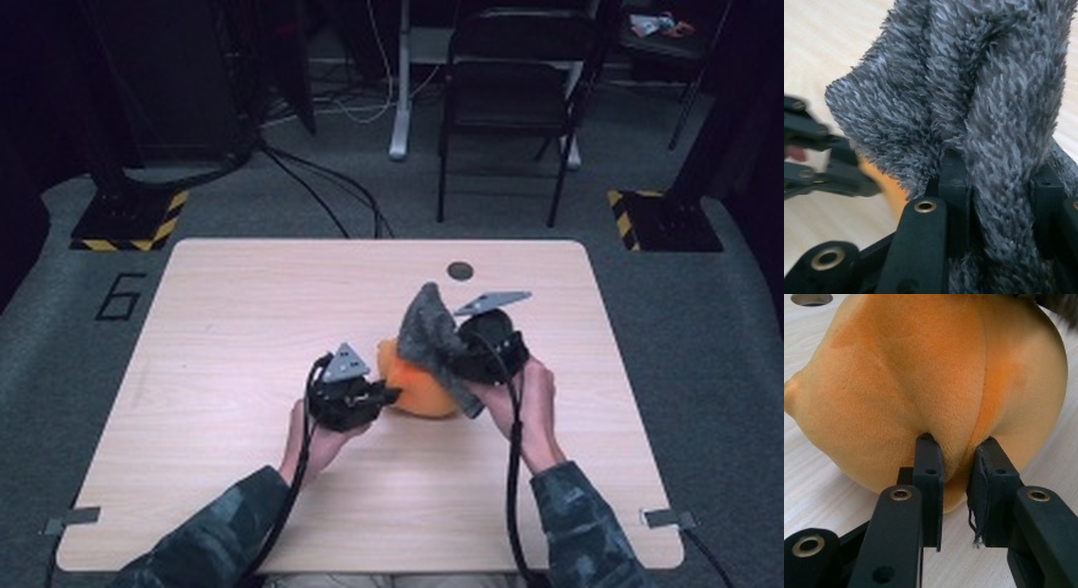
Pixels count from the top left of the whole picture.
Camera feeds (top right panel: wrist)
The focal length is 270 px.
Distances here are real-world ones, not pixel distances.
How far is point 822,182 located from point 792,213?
0.120 metres

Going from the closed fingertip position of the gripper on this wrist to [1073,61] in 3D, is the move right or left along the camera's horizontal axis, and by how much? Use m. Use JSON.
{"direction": "right", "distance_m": 0.148}

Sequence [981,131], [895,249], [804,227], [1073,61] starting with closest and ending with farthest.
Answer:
[895,249] → [981,131] → [804,227] → [1073,61]

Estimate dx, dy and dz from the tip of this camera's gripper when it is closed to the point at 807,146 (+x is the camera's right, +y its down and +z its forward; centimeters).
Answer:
(-10.4, -0.7, 7.7)

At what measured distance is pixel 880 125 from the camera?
96 millimetres

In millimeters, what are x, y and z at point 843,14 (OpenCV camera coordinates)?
(-122, -189, 396)

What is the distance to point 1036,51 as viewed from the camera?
71 millimetres

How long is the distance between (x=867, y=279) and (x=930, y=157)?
0.143 ft

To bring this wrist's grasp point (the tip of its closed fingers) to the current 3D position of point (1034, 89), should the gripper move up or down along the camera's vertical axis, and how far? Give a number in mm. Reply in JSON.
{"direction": "up", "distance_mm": 23}

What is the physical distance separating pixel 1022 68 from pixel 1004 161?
0.089 feet

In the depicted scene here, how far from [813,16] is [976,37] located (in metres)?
0.400

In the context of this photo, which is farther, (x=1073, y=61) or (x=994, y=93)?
(x=1073, y=61)

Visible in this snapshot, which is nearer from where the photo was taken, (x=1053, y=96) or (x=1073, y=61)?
(x=1053, y=96)

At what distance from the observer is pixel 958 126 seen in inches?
3.43

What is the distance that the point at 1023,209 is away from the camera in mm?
74

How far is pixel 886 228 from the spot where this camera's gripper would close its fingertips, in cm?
15.9

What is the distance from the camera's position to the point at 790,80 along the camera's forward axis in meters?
0.344

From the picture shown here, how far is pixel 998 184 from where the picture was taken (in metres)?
0.076

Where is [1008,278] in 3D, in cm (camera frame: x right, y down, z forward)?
(2.3, 3.9, 7.6)

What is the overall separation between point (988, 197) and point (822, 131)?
0.471 ft

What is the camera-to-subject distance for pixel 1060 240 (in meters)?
0.068

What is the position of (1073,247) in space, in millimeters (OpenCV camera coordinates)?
(33, 24, 58)

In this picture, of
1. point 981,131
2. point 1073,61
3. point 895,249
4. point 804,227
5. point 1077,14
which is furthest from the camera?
point 1077,14

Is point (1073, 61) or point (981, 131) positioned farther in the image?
point (1073, 61)

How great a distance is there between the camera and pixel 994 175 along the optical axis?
7.6 cm

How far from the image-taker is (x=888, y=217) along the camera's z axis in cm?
24.5

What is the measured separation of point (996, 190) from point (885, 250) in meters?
0.034
